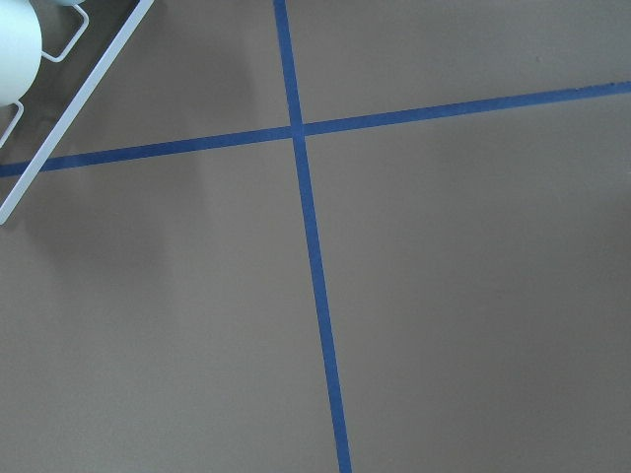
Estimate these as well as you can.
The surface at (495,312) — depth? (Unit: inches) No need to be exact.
15 in
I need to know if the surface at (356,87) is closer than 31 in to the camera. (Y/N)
Y
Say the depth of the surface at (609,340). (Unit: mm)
376 mm
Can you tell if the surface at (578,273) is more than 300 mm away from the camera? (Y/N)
Y
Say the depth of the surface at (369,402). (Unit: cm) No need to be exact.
37 cm
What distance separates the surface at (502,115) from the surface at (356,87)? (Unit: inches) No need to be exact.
5 in
